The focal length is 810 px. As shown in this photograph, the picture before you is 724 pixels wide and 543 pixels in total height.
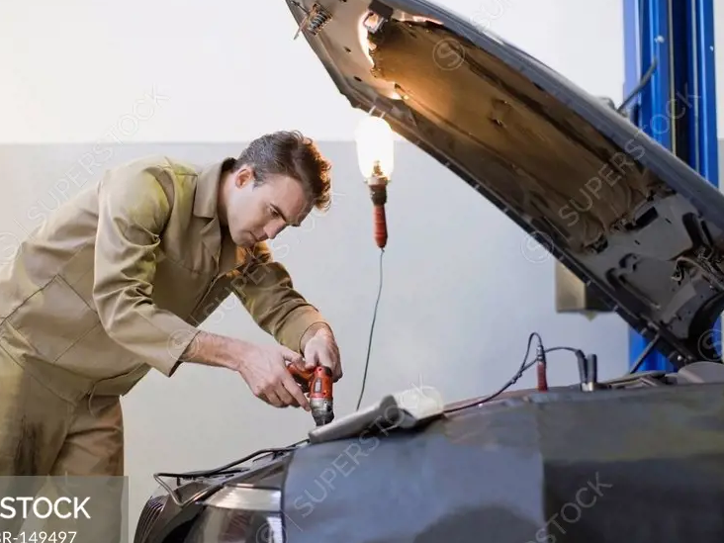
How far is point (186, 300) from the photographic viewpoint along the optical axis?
221 cm

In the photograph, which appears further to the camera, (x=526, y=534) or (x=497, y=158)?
(x=497, y=158)

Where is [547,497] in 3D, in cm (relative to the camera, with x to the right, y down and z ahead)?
(23, 28, 100)

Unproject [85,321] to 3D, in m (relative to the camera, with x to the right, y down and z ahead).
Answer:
(-0.75, 0.14, 2.16)

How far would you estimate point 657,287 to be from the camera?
69.2 inches

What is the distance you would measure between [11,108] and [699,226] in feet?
9.38

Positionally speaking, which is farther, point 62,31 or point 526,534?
point 62,31

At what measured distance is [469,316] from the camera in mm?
3222

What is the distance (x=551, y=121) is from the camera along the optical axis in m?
1.41

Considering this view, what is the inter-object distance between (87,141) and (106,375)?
1.39 metres

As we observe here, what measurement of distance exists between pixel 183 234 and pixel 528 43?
6.29 ft

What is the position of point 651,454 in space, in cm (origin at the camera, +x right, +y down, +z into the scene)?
(36, 23, 102)

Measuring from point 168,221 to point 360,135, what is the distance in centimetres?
116

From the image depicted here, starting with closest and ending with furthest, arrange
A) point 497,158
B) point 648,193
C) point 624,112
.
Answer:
1. point 648,193
2. point 497,158
3. point 624,112

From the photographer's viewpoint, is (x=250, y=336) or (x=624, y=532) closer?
(x=624, y=532)

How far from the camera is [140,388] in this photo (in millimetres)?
3146

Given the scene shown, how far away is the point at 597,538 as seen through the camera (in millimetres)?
1000

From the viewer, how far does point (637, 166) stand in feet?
4.11

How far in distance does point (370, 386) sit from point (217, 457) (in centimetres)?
66

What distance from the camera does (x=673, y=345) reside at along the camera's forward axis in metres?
1.89

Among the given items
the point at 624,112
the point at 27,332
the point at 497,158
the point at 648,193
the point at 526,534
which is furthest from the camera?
the point at 624,112

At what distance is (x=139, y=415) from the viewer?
3.13 metres

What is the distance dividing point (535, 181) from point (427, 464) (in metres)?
0.91
